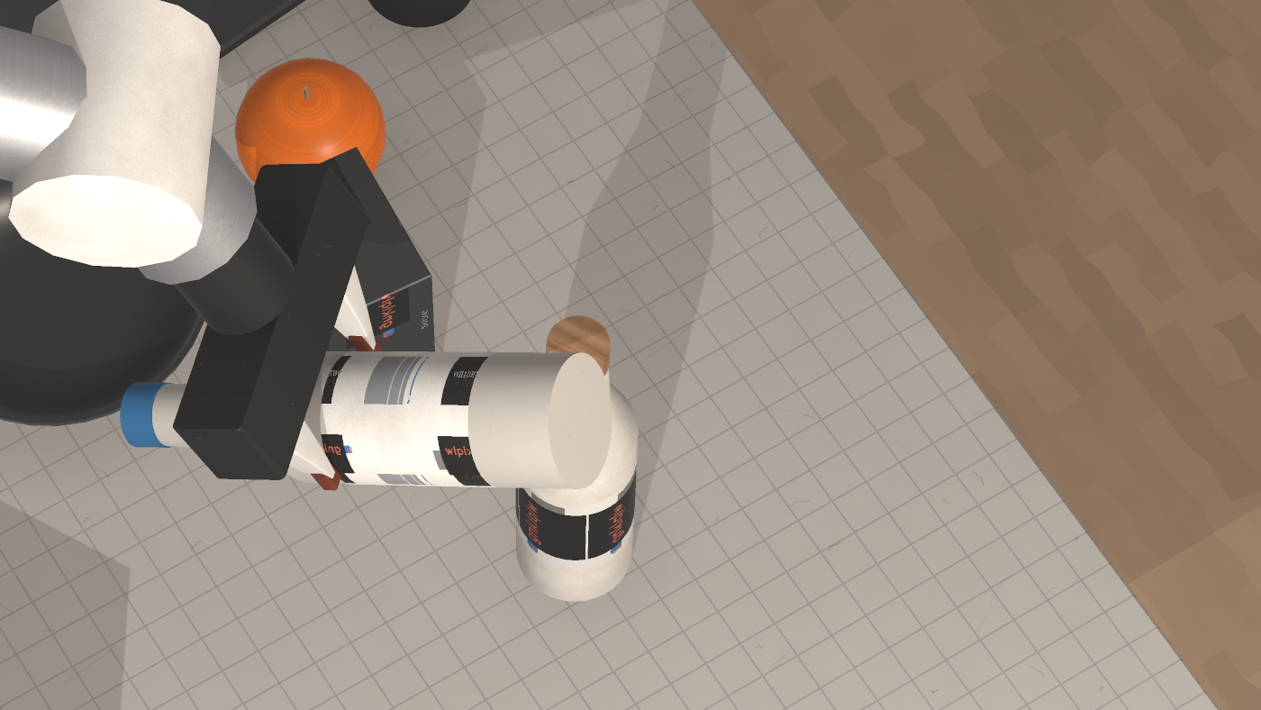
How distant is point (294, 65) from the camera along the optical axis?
7.850ft

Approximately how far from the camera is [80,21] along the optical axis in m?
1.859

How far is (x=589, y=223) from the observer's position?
242.9 cm

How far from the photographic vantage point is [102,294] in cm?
240.0

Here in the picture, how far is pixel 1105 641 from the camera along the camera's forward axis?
7.628ft

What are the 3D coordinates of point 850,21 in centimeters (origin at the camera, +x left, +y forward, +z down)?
(-15.6, 322.6, -23.7)

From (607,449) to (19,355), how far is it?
0.478m

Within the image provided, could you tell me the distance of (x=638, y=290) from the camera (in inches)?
94.94

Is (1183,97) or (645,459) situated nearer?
(645,459)

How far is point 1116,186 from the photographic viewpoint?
3.169 metres

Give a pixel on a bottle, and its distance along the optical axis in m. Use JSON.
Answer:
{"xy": [435, 418], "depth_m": 1.997}

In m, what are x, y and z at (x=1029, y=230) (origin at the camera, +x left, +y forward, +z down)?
(-0.276, 3.152, -0.086)

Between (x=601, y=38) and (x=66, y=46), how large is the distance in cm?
66.6

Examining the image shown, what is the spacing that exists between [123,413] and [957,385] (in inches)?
19.86

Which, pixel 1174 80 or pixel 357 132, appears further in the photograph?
pixel 1174 80

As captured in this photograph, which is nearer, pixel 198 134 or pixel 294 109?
pixel 198 134

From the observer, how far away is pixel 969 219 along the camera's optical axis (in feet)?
10.352

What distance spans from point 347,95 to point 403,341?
0.484ft
